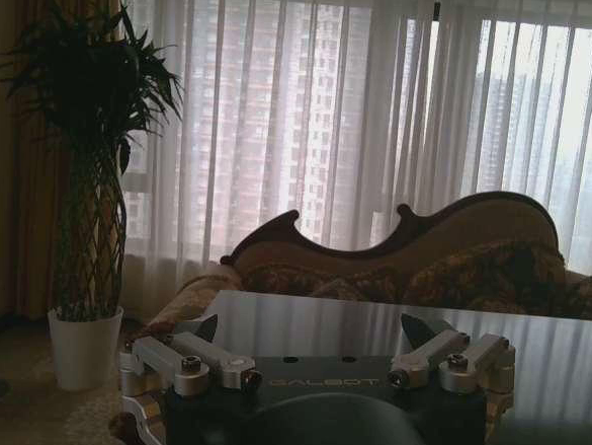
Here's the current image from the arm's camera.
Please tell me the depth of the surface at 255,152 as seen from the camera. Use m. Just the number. 2.509
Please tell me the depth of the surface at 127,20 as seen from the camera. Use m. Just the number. 1.746
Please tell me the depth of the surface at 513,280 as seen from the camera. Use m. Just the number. 1.719
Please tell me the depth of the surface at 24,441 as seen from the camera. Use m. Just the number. 1.432
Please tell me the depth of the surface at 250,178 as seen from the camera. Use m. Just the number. 2.522
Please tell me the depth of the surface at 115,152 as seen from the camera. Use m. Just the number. 1.816
